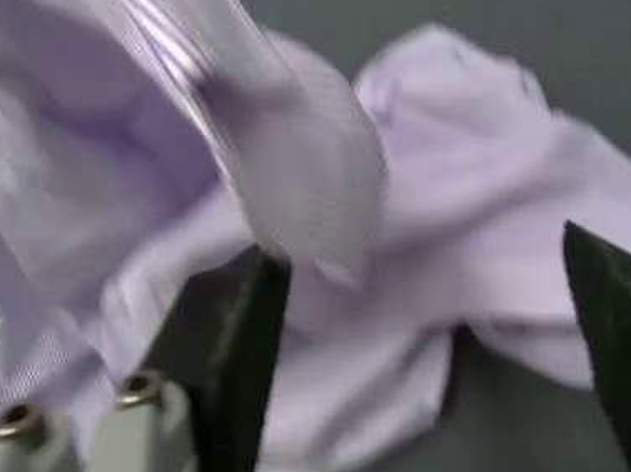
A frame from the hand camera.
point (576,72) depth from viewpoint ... 0.376 m
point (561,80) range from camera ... 0.378 m
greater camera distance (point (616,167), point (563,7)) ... Point (563,7)
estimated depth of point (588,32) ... 0.389 m
